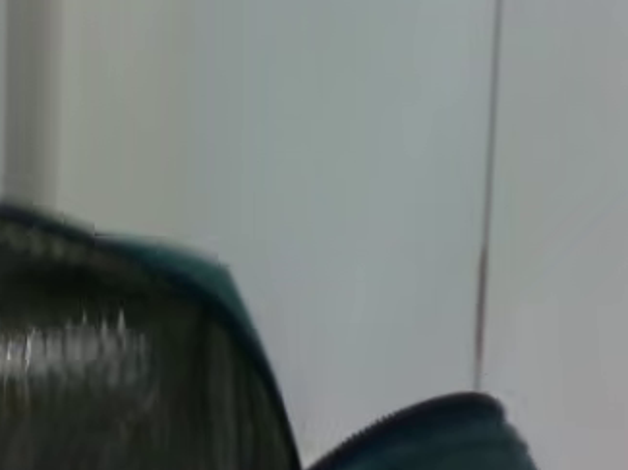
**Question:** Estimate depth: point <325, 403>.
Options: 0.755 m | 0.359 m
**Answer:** 0.755 m

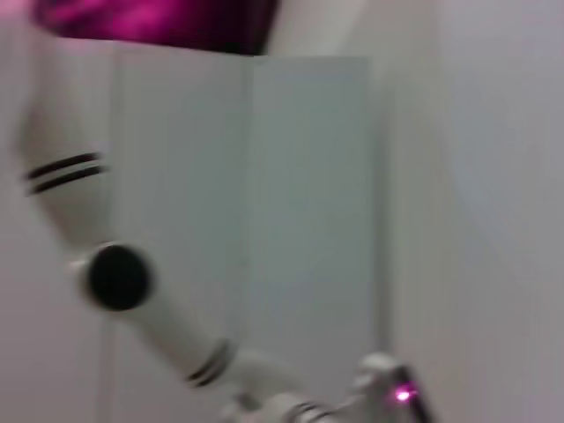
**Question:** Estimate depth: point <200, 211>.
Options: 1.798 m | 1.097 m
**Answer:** 1.097 m

